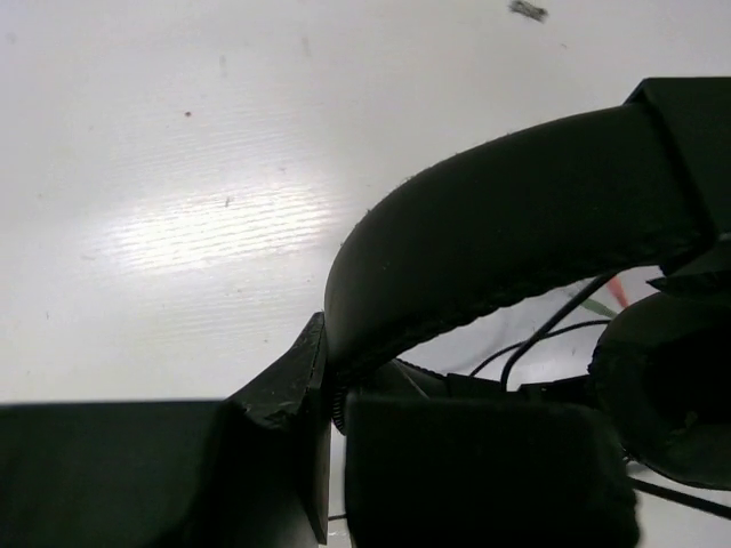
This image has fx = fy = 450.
the spot at pixel (x=93, y=321) depth (centimeters): 35.0
the spot at pixel (x=455, y=351) depth (centimeters): 36.9
the spot at pixel (x=297, y=356) depth (centimeters): 10.6
the spot at pixel (x=314, y=145) depth (centimeters): 34.7
the spot at pixel (x=182, y=178) depth (centimeters): 34.4
